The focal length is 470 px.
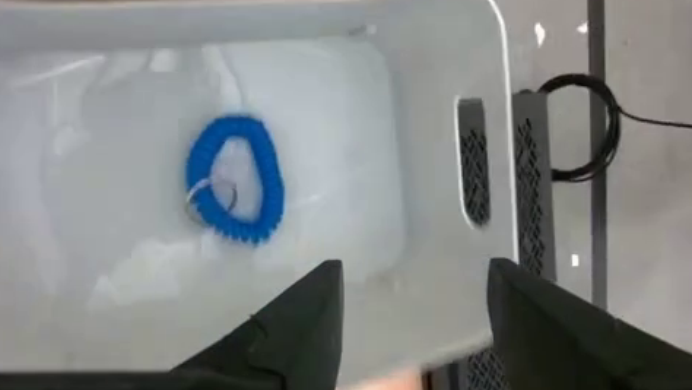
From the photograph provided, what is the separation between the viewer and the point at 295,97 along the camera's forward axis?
219mm

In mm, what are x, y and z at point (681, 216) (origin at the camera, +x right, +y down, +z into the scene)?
(1214, 79, 1644)

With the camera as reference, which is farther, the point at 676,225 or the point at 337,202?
the point at 676,225

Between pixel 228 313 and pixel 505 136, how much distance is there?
0.472 ft

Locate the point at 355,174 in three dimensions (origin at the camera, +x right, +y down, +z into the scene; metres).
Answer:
(0.005, -0.010, 0.235)

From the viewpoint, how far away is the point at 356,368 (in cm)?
17.4

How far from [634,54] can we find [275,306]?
172.1 cm

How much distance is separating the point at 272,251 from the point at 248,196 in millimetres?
29

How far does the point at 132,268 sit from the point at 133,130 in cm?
5.7

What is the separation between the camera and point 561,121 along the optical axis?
126.9 centimetres

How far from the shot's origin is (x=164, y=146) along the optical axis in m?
0.202

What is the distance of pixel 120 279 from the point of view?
20.1 centimetres

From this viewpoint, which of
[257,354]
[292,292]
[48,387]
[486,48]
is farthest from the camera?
[486,48]

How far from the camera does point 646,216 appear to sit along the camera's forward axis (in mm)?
1567

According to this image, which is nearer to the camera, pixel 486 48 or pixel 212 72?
pixel 486 48

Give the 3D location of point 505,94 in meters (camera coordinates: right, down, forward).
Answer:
(0.058, -0.037, 0.170)

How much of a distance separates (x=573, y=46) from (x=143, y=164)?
1.433m

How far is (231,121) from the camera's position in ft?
0.677

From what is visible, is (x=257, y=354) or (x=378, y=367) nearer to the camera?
(x=257, y=354)

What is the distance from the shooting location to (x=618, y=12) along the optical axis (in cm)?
140.5

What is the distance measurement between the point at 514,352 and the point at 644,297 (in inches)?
73.80

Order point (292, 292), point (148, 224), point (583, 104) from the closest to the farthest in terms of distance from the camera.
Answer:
1. point (292, 292)
2. point (148, 224)
3. point (583, 104)

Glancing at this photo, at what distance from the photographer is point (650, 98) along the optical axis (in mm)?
1503
